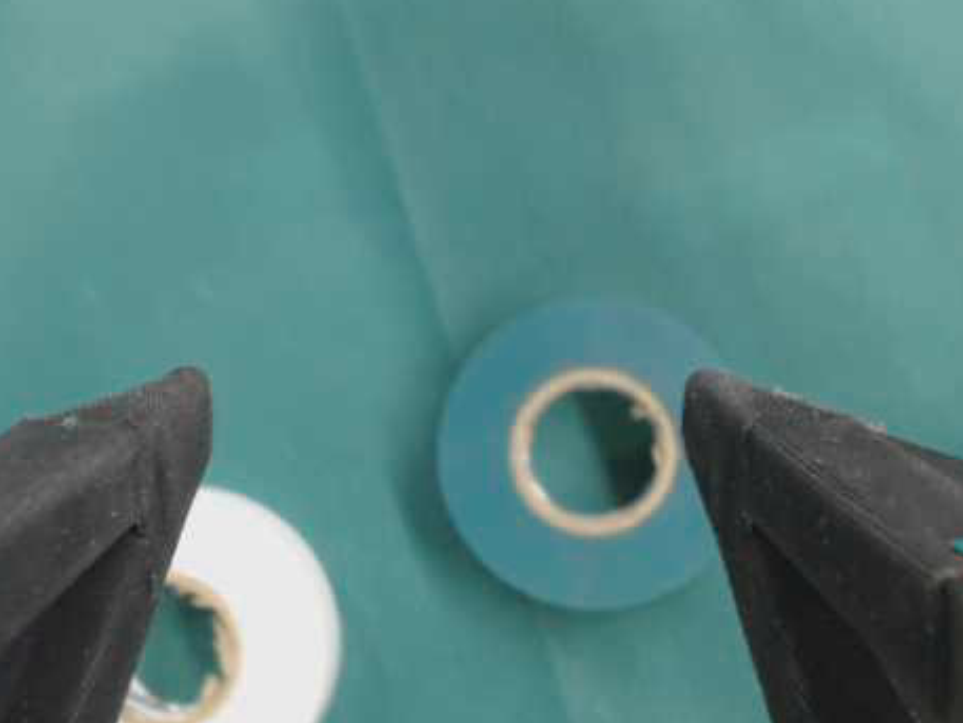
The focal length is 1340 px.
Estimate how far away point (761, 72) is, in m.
0.335
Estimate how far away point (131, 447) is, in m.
0.134
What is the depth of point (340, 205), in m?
0.343
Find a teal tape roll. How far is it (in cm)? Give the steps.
Location: (633, 553)
Endpoints: (575, 605), (578, 302)
Size in the image = √((578 - 575)² + (605 - 302)²) = 303 px
Real size ≈ 7.4 cm
Depth = focal length · real size / size in the image = 1340 · 7.4 / 303 = 32.7 cm
